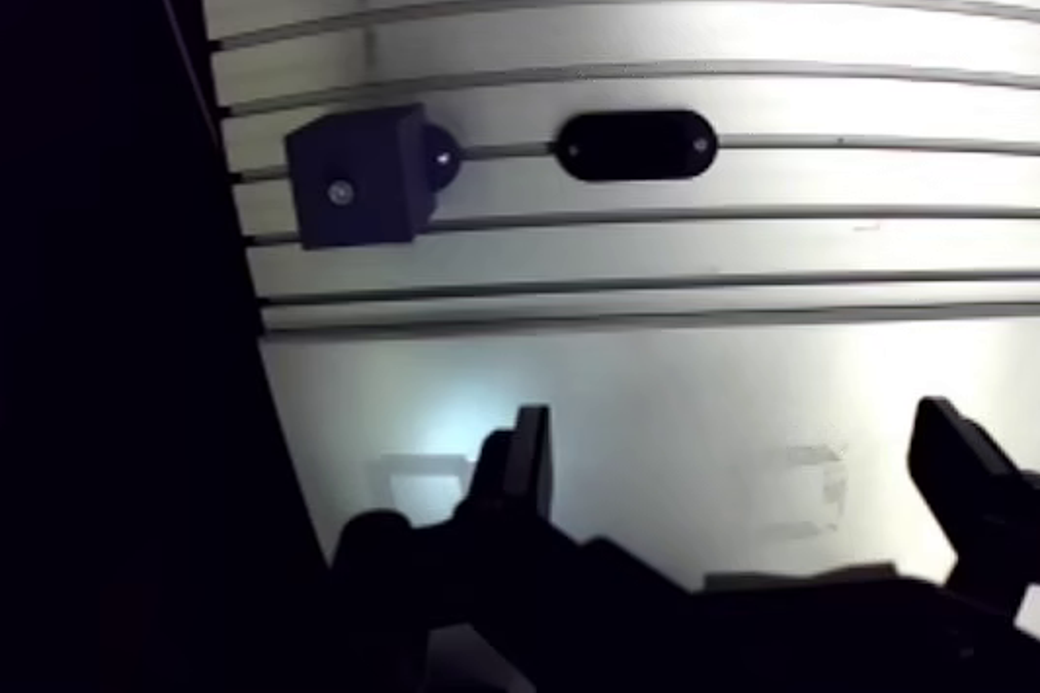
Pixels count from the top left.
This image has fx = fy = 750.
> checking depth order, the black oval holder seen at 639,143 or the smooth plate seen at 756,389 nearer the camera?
Looks like the black oval holder.
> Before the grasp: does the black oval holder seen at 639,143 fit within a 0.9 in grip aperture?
No.
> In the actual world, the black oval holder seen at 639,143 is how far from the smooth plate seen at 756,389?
That's roughly 20.4 cm.
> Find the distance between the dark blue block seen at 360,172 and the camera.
About 42.5 cm.
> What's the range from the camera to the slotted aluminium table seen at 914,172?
Close to 48.7 cm.
